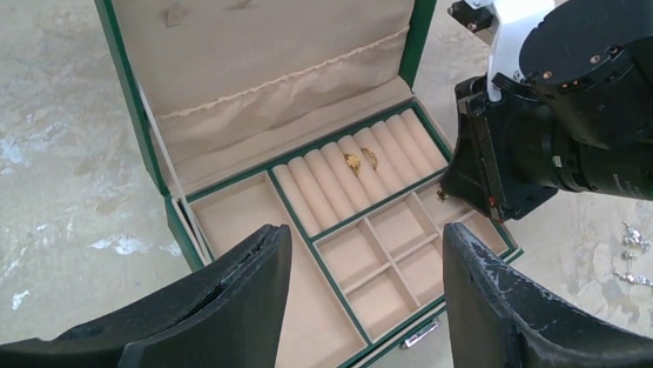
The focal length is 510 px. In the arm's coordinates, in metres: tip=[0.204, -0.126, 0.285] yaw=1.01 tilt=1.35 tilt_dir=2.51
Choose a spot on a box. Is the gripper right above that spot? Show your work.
Box: at (264, 12)
Going straight down, the gripper lands at: (268, 355)
Error right in the image ≈ -0.040 m
Error up in the image ≈ 0.174 m
Image right, in the arm's axes = (cos(yaw), sin(yaw)) = (cos(1.01), sin(1.01)) = (0.532, 0.847)
Image up, in the arm's axes = (-sin(yaw), cos(yaw)) = (-0.847, 0.532)
Move = error right * image right + error up * image up = -0.040 * (0.532, 0.847) + 0.174 * (-0.847, 0.532) = (-0.169, 0.059) m
New position = tip + move = (0.204, -0.126) + (-0.169, 0.059) = (0.035, -0.067) m
Length of the move = sqrt((-0.169)^2 + 0.059^2) = 0.179 m
Lined up (within 0.02 m)? 0.179 >= 0.02, so no
